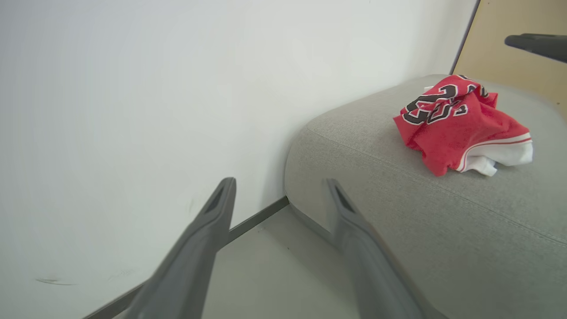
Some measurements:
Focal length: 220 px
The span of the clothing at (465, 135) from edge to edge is 6.6 inches.
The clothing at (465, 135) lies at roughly 12.2 inches from the camera.
